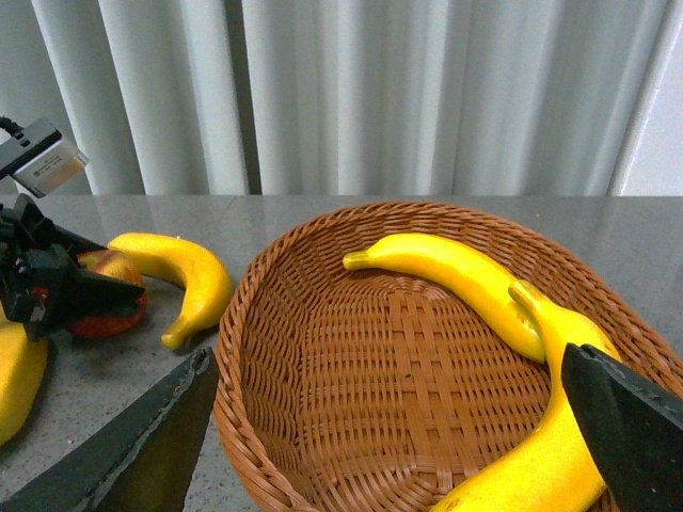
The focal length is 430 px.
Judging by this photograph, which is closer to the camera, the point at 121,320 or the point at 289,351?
the point at 289,351

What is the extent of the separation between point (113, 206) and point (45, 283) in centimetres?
36.8

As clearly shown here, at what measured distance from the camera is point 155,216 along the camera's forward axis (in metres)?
0.56

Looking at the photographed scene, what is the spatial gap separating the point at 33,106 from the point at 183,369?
2.202 ft

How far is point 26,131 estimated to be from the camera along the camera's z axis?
262 millimetres

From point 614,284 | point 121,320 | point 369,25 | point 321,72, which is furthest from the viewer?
point 321,72

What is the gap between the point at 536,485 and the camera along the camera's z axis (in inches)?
7.03

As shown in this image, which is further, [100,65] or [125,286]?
[100,65]

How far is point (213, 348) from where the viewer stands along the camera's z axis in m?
0.34

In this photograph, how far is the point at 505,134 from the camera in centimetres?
60.8

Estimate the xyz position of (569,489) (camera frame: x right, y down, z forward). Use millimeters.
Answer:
(96, 96, 178)

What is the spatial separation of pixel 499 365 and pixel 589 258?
0.778ft

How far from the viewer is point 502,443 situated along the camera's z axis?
248 mm

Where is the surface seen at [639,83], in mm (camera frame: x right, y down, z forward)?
(396, -236, 560)

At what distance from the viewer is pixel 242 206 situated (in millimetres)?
591

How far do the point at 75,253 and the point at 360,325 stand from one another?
23.5 cm

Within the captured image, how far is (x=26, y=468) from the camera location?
0.807 feet

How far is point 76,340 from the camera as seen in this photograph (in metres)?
0.34

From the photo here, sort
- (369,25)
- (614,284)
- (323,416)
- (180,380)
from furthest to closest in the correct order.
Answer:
1. (369,25)
2. (614,284)
3. (323,416)
4. (180,380)

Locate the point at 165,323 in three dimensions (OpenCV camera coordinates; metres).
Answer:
(-0.150, 0.053, 0.361)

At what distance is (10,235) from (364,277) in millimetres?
269

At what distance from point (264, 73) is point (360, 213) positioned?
273 millimetres

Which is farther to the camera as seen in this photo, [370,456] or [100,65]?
[100,65]
